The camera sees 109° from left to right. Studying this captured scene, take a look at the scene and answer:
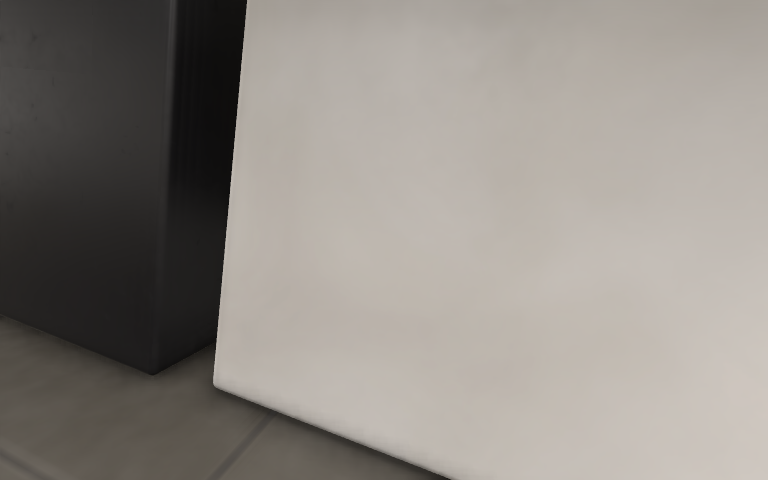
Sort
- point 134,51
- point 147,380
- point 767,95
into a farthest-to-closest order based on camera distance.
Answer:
point 147,380
point 134,51
point 767,95

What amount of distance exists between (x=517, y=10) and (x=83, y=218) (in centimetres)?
68.4

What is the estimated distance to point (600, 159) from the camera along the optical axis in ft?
0.931

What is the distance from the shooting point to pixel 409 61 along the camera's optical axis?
1.052 ft

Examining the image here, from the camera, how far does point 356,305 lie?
36.7 cm

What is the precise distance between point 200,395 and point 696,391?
63.5 cm

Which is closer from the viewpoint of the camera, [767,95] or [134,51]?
[767,95]

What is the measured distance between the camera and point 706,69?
256 millimetres

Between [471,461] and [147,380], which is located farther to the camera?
[147,380]

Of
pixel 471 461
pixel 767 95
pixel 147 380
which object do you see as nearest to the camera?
pixel 767 95

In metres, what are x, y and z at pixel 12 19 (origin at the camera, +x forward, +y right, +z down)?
(0.447, -0.603, -0.358)

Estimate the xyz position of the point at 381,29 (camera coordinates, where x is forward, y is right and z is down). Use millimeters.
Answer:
(325, -3, -248)

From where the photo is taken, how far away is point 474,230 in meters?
0.321

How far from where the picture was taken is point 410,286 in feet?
1.137

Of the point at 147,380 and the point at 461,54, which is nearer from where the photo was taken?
the point at 461,54

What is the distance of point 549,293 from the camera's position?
308 mm

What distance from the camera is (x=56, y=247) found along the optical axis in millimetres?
474

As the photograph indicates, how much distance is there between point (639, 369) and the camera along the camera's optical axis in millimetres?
293

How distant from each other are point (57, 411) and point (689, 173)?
0.795 m

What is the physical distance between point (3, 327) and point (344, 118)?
2.444 feet

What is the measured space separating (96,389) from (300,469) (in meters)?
0.338

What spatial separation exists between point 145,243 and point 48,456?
0.265 metres

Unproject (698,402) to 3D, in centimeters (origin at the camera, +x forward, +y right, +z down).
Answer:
(28.3, 32.3, 16.7)
